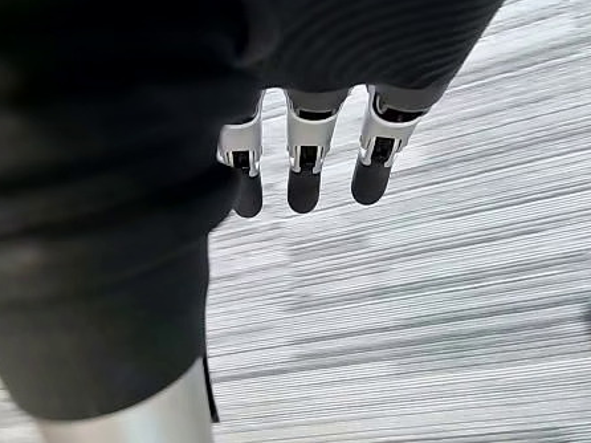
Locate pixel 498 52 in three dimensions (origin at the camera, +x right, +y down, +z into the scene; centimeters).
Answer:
(30.1, -25.0, 62.2)

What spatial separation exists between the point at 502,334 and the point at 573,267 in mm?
125

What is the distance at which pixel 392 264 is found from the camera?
587 millimetres

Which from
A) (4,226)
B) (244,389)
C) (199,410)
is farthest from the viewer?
(244,389)

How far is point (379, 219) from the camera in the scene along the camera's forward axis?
608 mm

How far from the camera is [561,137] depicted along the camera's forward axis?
0.577 metres

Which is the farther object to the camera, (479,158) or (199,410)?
(479,158)

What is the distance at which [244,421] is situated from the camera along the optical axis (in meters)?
0.581

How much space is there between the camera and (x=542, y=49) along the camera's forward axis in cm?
60.8

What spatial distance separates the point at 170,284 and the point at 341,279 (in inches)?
21.76

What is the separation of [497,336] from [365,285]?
0.592 feet

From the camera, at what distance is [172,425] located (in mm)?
61

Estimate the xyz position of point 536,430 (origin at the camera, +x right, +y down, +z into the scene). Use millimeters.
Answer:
(297, 258, 501)

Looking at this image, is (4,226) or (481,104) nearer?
(4,226)

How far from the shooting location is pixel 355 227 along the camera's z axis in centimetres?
61.4

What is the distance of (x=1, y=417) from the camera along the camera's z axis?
2.201 ft

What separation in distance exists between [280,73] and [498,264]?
55.7 cm

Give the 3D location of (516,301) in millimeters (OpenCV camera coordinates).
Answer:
(290, 106, 541)

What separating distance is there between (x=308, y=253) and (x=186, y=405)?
56.0cm

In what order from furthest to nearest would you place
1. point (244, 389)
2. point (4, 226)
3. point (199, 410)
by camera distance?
point (244, 389), point (199, 410), point (4, 226)

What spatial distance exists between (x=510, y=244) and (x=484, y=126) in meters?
0.175

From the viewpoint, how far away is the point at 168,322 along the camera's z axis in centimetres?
5.9

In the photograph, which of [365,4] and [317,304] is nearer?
[365,4]
